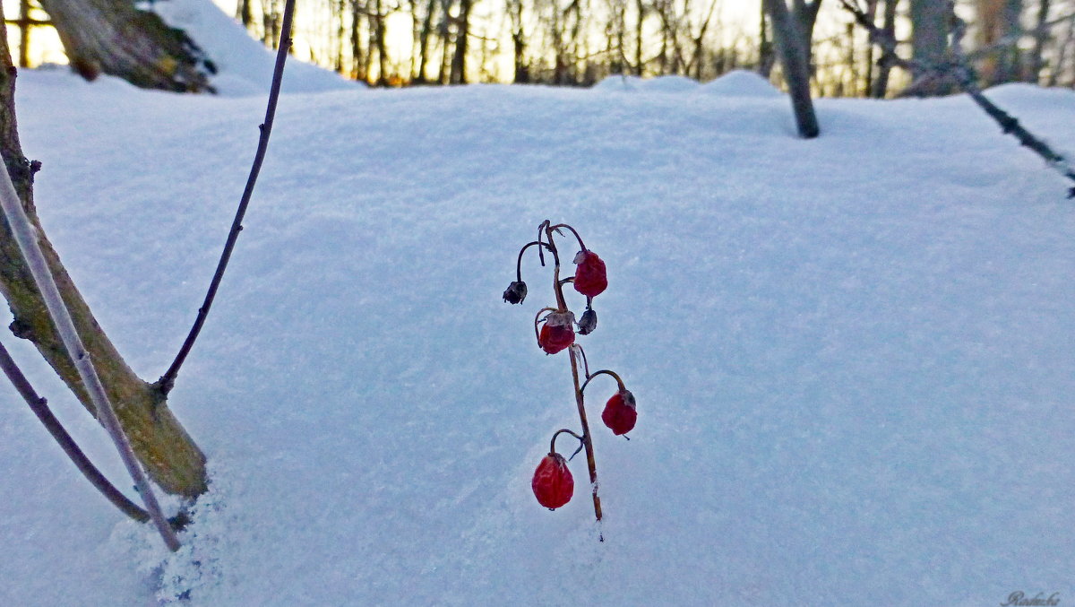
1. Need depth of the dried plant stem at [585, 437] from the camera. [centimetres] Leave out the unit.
15
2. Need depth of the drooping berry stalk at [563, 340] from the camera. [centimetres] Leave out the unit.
14
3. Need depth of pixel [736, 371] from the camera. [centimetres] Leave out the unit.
18
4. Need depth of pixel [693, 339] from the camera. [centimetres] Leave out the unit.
18
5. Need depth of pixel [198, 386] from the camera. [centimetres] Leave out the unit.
17
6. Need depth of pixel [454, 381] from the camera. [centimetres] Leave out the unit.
18
